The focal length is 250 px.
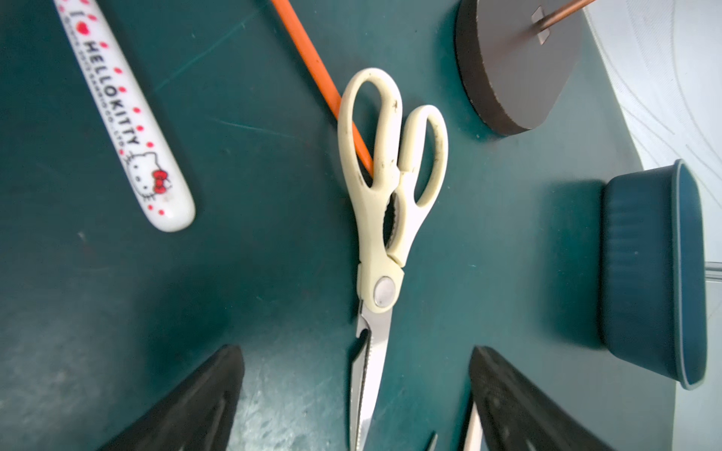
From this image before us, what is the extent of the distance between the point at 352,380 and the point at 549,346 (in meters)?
0.222

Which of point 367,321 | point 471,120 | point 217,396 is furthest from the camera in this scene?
point 471,120

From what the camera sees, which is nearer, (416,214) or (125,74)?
(125,74)

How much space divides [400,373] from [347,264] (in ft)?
0.237

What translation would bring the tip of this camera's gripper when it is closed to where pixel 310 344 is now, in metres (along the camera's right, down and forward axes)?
(-0.023, 0.007, 0.029)

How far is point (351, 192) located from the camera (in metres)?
0.129

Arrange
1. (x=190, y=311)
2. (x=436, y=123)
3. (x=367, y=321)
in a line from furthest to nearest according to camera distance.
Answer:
(x=436, y=123), (x=367, y=321), (x=190, y=311)

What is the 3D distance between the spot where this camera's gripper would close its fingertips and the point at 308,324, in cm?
3.7

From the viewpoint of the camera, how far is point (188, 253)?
10.0cm

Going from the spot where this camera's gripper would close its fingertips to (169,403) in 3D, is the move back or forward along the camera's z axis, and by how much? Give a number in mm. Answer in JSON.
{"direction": "back", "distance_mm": 28}

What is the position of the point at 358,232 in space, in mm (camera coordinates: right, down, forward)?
(1, 7, 133)

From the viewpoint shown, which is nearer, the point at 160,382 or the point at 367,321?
the point at 160,382

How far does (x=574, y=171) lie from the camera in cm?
29.2

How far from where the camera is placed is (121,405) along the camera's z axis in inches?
3.48

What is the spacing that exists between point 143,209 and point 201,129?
0.121 ft

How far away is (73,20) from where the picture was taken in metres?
0.079

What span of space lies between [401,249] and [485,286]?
9.8cm

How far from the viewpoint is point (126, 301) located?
9.0 cm

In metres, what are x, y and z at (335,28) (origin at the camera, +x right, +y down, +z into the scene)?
(-0.012, -0.098, 0.139)

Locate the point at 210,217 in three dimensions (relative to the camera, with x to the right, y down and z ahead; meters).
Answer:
(-0.061, 0.000, 0.105)

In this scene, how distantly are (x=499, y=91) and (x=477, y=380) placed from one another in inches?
7.08

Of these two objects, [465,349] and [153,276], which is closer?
[153,276]

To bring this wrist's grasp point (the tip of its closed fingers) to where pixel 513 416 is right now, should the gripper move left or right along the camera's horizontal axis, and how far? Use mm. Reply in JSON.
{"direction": "right", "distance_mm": 46}

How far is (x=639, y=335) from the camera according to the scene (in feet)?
0.884

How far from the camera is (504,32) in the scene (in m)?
0.191

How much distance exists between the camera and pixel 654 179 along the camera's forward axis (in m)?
0.287

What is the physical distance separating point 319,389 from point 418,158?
12.6 centimetres
